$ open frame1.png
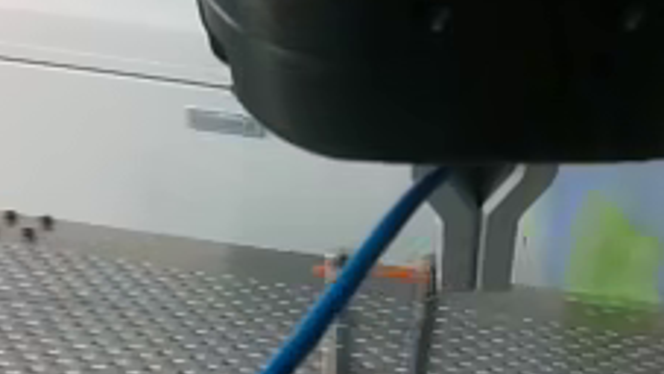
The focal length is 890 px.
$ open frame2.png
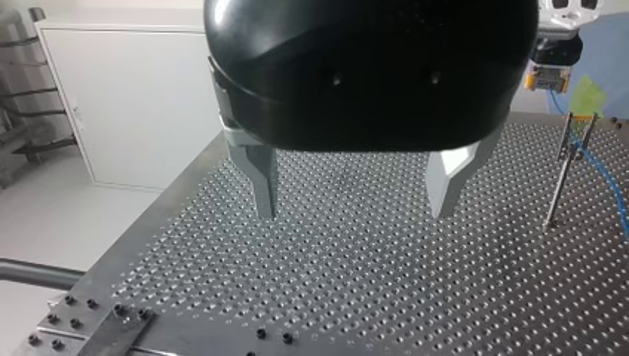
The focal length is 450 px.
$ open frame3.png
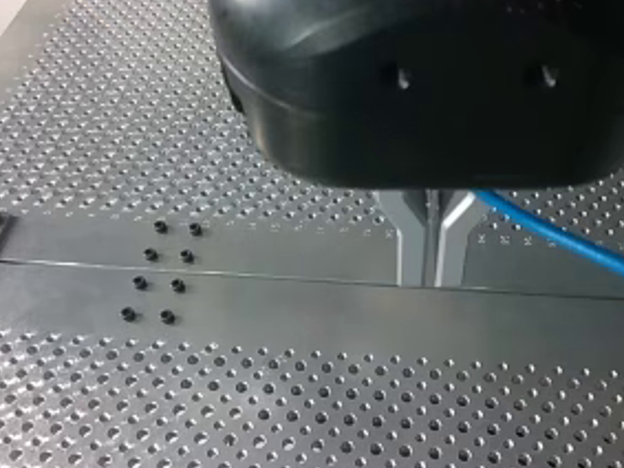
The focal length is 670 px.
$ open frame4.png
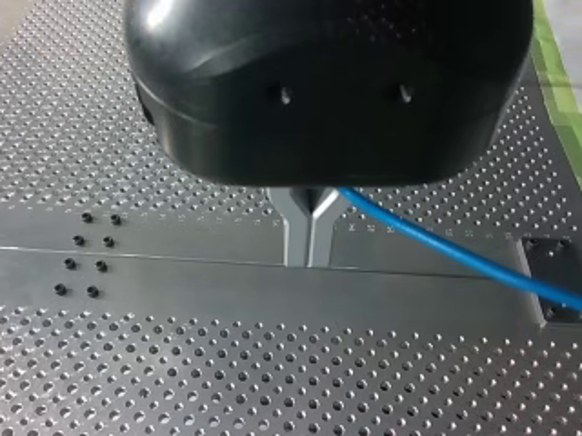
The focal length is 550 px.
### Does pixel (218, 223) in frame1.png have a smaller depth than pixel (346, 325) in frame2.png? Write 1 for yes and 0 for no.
0

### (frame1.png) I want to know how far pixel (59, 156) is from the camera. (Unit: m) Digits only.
1.23

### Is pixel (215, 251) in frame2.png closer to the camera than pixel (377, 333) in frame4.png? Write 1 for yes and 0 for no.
0

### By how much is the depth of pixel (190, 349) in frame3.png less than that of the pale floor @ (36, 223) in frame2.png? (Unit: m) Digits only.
1.34

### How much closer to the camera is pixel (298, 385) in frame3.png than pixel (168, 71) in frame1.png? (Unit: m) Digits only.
0.69

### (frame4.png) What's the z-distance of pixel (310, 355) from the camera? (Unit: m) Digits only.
0.48

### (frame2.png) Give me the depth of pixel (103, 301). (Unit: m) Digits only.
0.54

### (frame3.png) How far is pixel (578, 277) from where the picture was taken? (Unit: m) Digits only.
0.53

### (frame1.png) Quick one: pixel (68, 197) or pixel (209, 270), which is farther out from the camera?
pixel (68, 197)

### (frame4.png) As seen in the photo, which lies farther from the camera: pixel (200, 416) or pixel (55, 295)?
pixel (55, 295)

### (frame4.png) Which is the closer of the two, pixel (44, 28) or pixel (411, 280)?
pixel (411, 280)

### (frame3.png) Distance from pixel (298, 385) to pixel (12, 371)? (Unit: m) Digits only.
0.21

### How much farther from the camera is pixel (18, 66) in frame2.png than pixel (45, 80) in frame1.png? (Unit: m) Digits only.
0.81

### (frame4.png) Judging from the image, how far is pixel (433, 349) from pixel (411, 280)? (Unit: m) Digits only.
0.07

